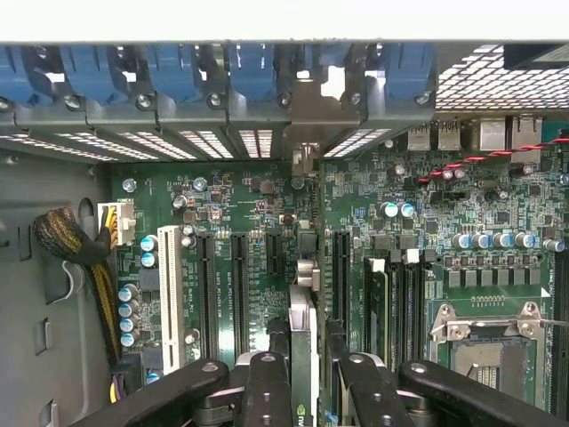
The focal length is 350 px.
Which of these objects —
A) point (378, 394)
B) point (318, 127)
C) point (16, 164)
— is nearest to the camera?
point (378, 394)

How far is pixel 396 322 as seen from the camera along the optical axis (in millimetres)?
217

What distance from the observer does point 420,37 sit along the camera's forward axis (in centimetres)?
6.2

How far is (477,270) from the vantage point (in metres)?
0.216

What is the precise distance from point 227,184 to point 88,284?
94 millimetres

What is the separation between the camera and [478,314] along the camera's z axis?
221 mm

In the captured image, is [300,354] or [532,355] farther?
[532,355]

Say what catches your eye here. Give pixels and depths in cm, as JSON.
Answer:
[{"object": "motherboard", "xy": [268, 231], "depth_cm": 21.3}, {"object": "gpu", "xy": [303, 343], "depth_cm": 13.2}]

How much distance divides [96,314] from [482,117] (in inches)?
9.46

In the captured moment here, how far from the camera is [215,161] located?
0.209 metres

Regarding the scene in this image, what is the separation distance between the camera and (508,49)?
0.278 feet

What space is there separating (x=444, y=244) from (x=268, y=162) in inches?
4.73

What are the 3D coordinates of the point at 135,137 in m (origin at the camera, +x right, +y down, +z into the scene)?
(-0.052, -0.028, 0.123)

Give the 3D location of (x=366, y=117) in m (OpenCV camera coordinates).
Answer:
(0.025, -0.030, 0.105)

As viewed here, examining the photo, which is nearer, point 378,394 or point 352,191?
point 378,394

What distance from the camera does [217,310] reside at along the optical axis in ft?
0.698

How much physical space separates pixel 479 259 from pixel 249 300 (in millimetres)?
146

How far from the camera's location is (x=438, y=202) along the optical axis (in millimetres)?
215
